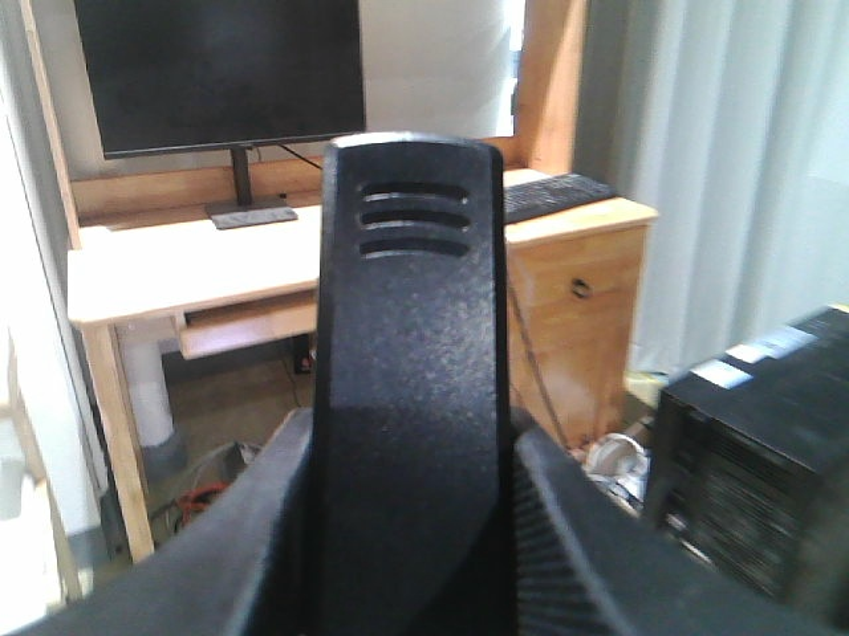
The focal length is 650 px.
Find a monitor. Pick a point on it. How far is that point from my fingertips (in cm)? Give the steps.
Where the fingertips would meet: at (410, 452), depth ≈ 12.0 cm
Monitor: at (219, 73), depth ≈ 125.8 cm
Forward = object depth - fingertip depth = 125.8 - 12.0 = 113.8 cm
Right of the fingertips ≈ -36.1 cm
Down from the fingertips ≈ -44.1 cm
Total distance = √(forward² + right² + down²) = √(113.8² + (-36.1)² + (-44.1)²) = 127.3 cm
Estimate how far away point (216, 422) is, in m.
1.91
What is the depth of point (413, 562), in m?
0.10
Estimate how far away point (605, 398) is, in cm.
159.6
